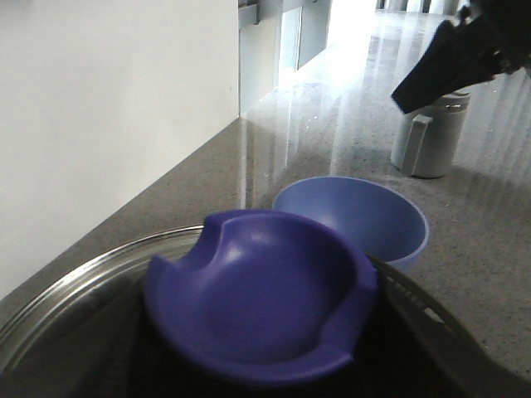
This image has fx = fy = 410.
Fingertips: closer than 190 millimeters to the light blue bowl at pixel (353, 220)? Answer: No.
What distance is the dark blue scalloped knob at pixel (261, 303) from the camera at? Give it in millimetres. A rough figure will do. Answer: 103
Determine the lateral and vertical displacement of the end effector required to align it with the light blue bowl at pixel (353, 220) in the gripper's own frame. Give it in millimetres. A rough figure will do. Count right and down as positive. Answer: 103, 130
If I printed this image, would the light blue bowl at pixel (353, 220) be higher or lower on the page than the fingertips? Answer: Higher.
